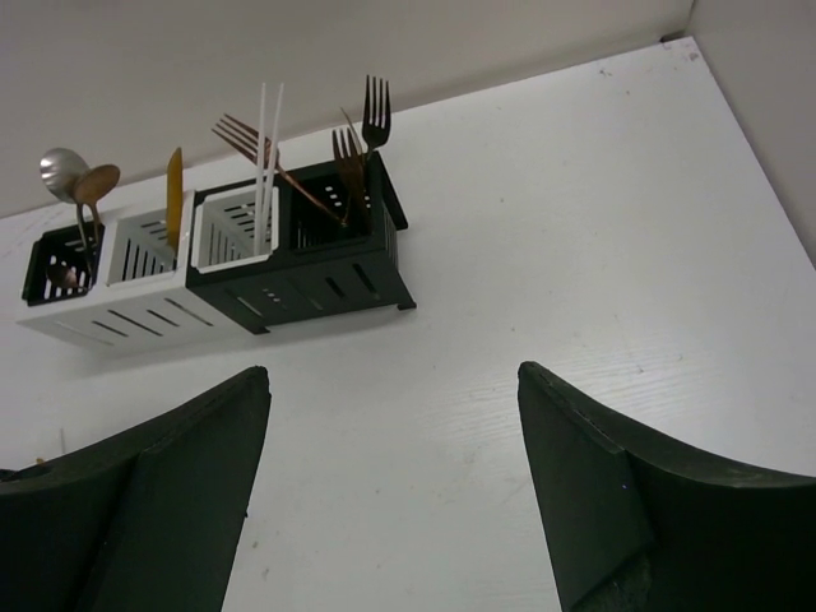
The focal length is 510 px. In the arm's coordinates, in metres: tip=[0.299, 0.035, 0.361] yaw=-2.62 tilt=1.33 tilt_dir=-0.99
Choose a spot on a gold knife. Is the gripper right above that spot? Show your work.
Gold knife: pixel (174, 181)
Where the gripper would land: (490, 492)
Offset right in the image ≈ -0.262 m
Offset up in the image ≈ 0.266 m
Image right, in the arm's axes = (cos(yaw), sin(yaw)) = (cos(-2.62), sin(-2.62)) = (-0.867, -0.498)
Image up, in the arm's axes = (-sin(yaw), cos(yaw)) = (0.498, -0.867)
Move = offset right * image right + offset up * image up = -0.262 * (-0.867, -0.498) + 0.266 * (0.498, -0.867) = (0.360, -0.100) m
Goal = tip + move = (0.299, 0.035) + (0.360, -0.100) = (0.659, -0.065) m
Length of the move = sqrt(0.360^2 + (-0.100)^2) = 0.374 m
Lined up (within 0.02 m)? 0.374 >= 0.02, so no
